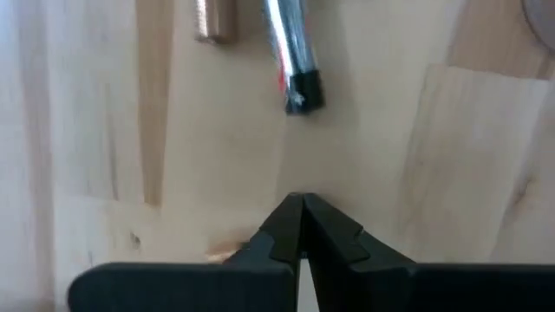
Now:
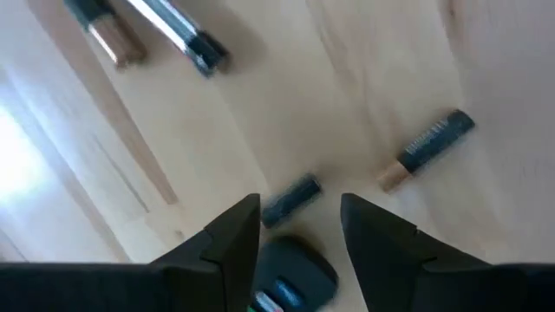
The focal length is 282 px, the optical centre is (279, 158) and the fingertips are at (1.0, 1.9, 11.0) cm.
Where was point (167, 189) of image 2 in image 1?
[155, 187]
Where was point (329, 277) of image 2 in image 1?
out of view
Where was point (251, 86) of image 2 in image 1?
[319, 141]
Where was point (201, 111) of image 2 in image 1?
[252, 133]
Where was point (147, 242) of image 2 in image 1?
[90, 230]
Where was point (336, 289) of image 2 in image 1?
out of view
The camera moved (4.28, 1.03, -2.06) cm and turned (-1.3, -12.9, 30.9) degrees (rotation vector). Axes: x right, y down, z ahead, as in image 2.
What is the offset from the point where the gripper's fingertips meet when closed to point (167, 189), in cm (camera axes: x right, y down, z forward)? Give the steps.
In image 1: (155, 187)
Lens distortion: small
Without the rotation = (155, 187) rotated by (1.3, 12.9, -30.9) degrees = (251, 219)
Parallax in x = 251 − 167 = 84 px
Pixels from centre = 251 − 279 = -28 px
Depth = (focal length × move right − pixels from centre × move ahead) ÷ parallax = (282 × 4.28 − (-28) × (-2.06)) ÷ 84 = (1206.96 − 57.68) ÷ 84 = 1149.28 ÷ 84 = 13.7 cm
Right of the camera = (x − centre x) × depth ÷ focal length = (167 − 279) × 13.7 ÷ 282 = -5.4 cm
Down from the camera = (y − centre y) × depth ÷ focal length = (189 − 158) × 13.7 ÷ 282 = 1.5 cm
From the fingertips = (right, down, depth) − fingertips = (-5.4, 1.5, 13.7) − (1.0, 1.9, 11.0) = (-6.4, -0.4, 2.7) cm
Between the fingers? no
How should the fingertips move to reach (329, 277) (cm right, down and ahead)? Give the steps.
In image 1: out of view, so can't triangulate
Depth by eye ≈ 12.9 cm
Right of the camera = (x − centre x) × depth ÷ focal length = (329 − 279) × 12.9 ÷ 282 = 2.3 cm
Down from the camera = (y − centre y) × depth ÷ focal length = (277 − 158) × 12.9 ÷ 282 = 5.4 cm
From the fingertips = (right, down, depth) − fingertips = (2.3, 5.4, 12.9) − (1.0, 1.9, 11.0) = (1.3, 3.5, 1.9) cm
Between the fingers? no
